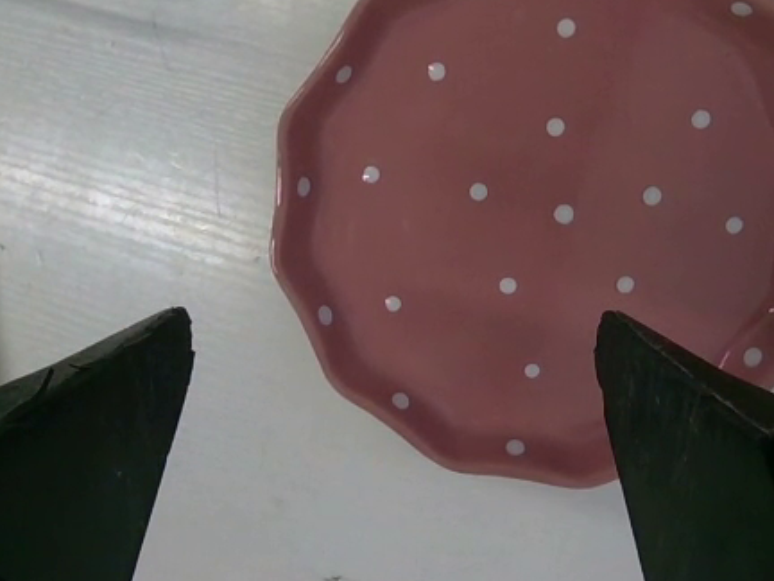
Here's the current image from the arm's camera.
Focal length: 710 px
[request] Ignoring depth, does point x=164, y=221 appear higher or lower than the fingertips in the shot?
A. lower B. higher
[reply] B.
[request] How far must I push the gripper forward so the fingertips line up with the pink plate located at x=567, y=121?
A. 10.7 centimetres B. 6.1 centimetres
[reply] A.
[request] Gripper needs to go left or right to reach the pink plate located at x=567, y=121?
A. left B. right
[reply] B.
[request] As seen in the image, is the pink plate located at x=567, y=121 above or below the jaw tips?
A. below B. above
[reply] B.
